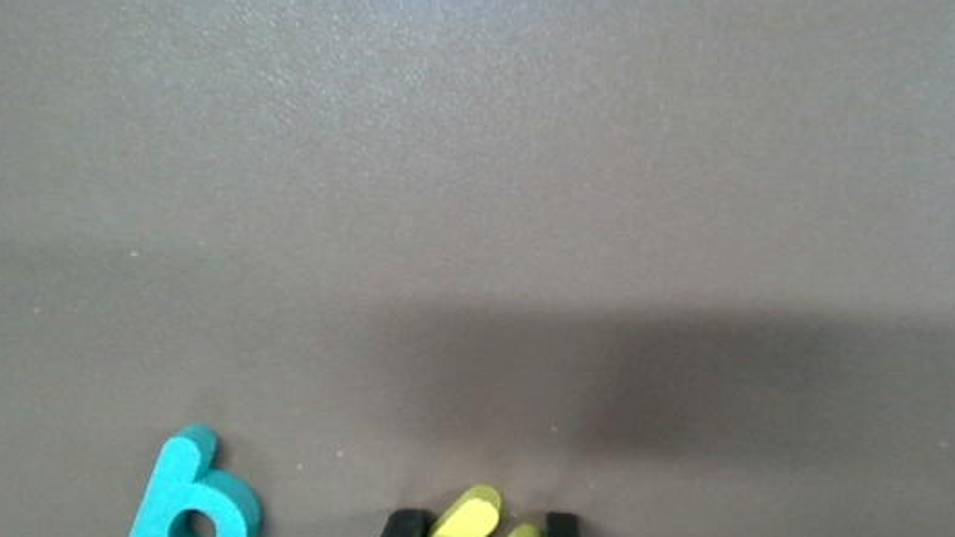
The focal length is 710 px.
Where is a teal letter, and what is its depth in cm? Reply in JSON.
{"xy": [184, 485], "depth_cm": 14.8}
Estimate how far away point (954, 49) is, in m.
0.139
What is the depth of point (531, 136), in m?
0.145
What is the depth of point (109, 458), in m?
0.158
